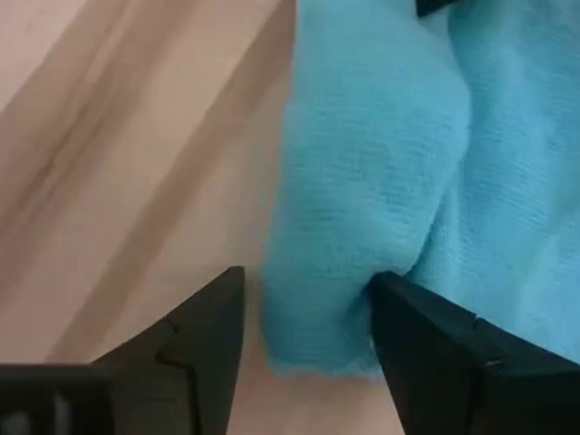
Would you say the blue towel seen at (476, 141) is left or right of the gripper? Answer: Right.
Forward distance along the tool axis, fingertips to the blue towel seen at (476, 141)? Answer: Approx. 26 mm.
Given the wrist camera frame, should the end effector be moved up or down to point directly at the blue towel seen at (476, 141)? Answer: Up.
